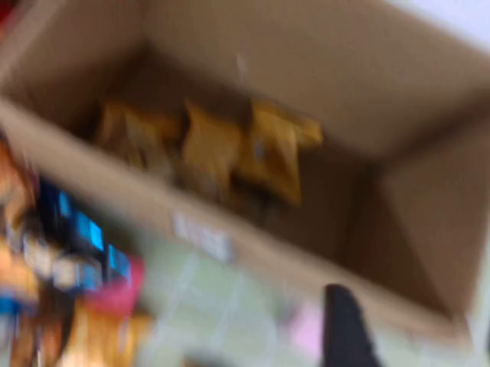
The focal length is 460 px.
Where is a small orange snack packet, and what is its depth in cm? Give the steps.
Location: (215, 138)
Opposite edges: (184, 146), (237, 159)
Apparent size = sqrt((237 - 184)^2 + (159 - 146)^2) = 55 px
True size: about 4.7 cm
Depth = focal length * true size / apparent size = 460 * 4.7 / 55 = 39.3 cm
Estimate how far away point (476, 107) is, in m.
0.327
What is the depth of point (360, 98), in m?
0.376
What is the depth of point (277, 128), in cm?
41.2
